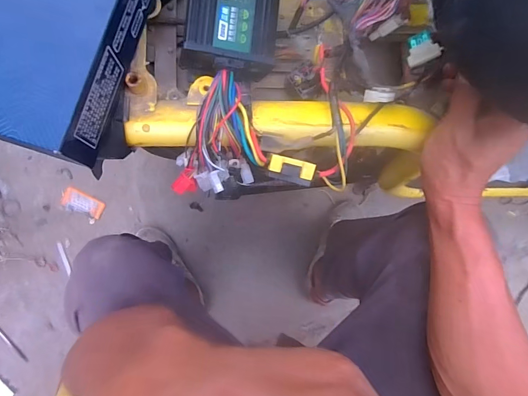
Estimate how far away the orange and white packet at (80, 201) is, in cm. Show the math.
Edges: (62, 194), (102, 214)
True size ≈ 12.1 cm
Size in the image = sqrt((102 - 62)^2 + (214 - 194)^2) = 45 px
Focal length ≈ 340 px
Depth = focal length * true size / size in the image = 340 * 12.1 / 45 = 91.4 cm
